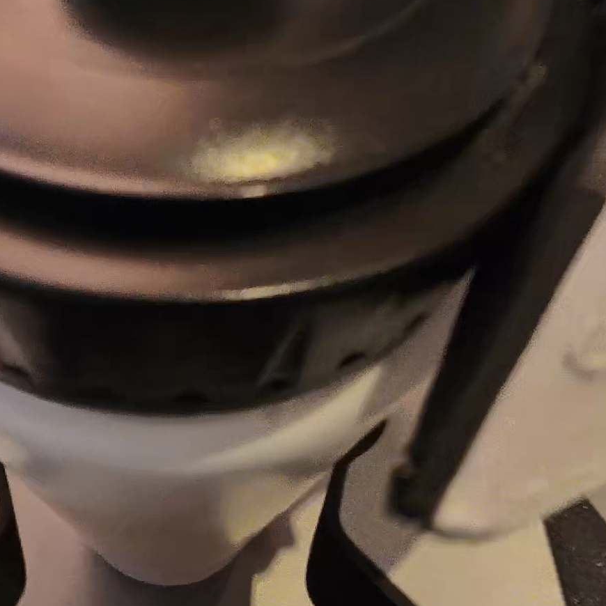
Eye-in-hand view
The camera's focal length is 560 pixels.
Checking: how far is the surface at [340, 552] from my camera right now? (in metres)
0.071 metres from the camera.
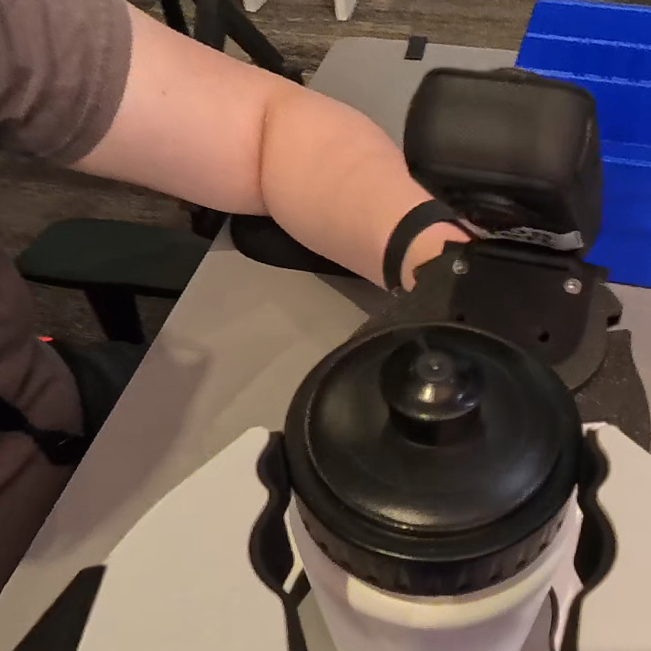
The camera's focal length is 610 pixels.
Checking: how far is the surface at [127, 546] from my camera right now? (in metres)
0.095 metres from the camera.
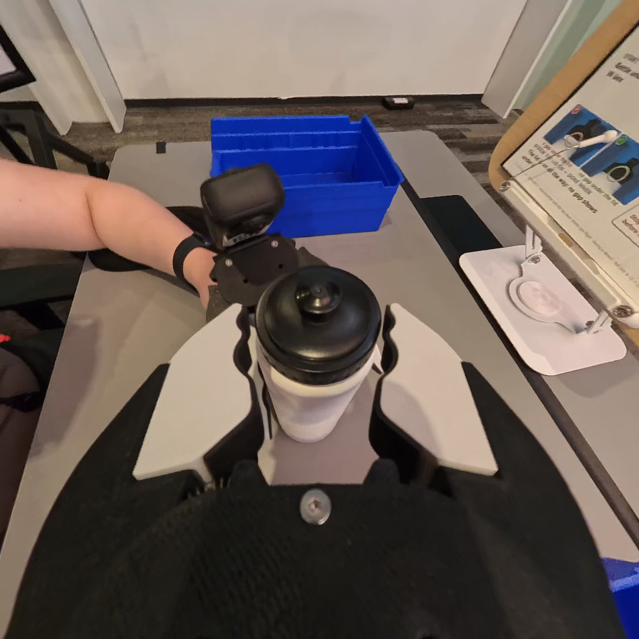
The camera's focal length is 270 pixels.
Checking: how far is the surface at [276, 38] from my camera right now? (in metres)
2.075 metres from the camera.
